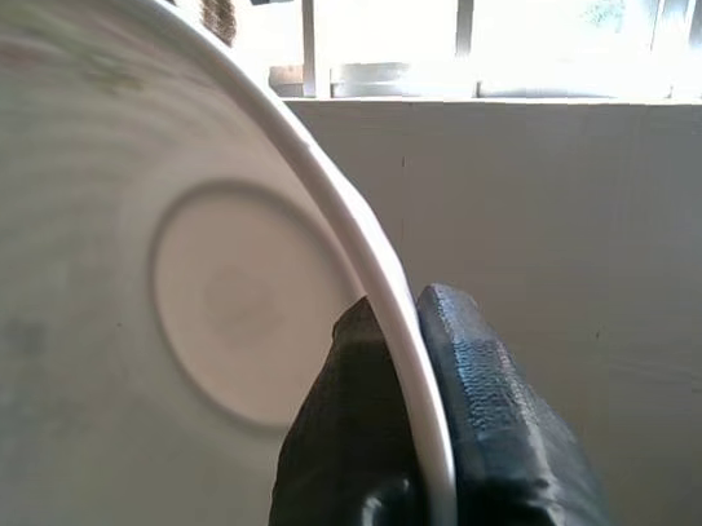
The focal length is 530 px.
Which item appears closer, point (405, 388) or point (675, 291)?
point (405, 388)

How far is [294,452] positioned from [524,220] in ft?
1.39

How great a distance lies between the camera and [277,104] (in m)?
0.06

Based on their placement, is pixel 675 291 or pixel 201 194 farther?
pixel 675 291

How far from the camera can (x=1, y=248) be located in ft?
0.47

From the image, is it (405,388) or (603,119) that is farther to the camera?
(603,119)

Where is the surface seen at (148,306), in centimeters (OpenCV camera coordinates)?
(-6.0, 1.3, 15.4)

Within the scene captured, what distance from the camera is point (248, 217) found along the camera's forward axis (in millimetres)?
133

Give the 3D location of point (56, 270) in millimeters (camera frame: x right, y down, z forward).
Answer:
(-84, 2, 149)

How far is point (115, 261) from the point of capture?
149mm

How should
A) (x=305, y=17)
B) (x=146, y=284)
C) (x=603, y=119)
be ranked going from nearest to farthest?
(x=146, y=284) < (x=603, y=119) < (x=305, y=17)

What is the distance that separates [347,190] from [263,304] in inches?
3.20

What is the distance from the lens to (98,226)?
0.476 feet

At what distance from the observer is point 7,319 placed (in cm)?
15.0

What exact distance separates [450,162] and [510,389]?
0.42m

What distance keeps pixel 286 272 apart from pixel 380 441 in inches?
3.17

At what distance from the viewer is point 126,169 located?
0.443ft

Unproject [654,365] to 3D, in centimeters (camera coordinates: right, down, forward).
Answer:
(25.8, 8.7, 43.4)

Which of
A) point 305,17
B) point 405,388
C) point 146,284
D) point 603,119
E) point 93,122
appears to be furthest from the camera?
point 305,17

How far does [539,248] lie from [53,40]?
41.6 cm

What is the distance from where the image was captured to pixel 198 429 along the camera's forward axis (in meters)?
0.15

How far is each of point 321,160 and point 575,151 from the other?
406mm

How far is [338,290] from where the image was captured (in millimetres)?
128
